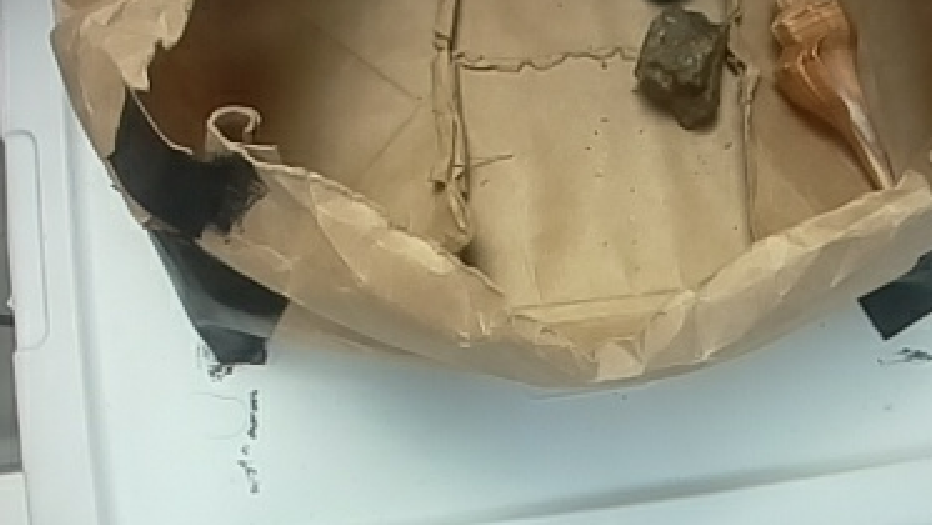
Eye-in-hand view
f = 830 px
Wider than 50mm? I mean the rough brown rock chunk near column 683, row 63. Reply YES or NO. NO
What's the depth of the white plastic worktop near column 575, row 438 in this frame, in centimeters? About 29.0cm from the camera.
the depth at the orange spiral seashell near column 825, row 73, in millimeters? Roughly 278mm from the viewpoint.
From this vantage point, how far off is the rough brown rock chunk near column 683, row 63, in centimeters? The depth is 27.3cm.
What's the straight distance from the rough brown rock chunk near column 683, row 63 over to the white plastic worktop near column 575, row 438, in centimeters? About 13.2cm, straight-line.
